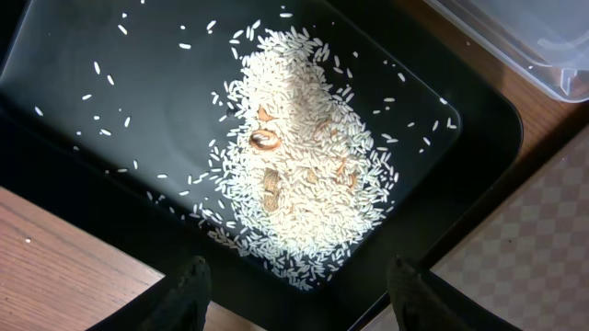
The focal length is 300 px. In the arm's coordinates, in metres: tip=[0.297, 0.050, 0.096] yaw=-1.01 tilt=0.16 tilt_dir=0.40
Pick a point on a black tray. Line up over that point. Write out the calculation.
Black tray: at (50, 77)
Spot straight below the gripper: (291, 173)
Gap right in the picture ≈ -0.144 m
Gap up in the picture ≈ 0.057 m
Picture right, in the arm's axes = (cos(yaw), sin(yaw)) = (cos(-1.01), sin(-1.01)) = (0.532, -0.847)
Picture up, in the arm's axes = (-sin(yaw), cos(yaw)) = (0.847, 0.532)
Move = gap right * picture right + gap up * picture up = -0.144 * (0.532, -0.847) + 0.057 * (0.847, 0.532) = (-0.028, 0.152) m
Goal = tip + move = (0.297, 0.050) + (-0.028, 0.152) = (0.269, 0.202) m
Length of the move = sqrt((-0.028)^2 + 0.152^2) = 0.155 m
Lined up to begin with (within 0.02 m)? 0.155 >= 0.02, so no
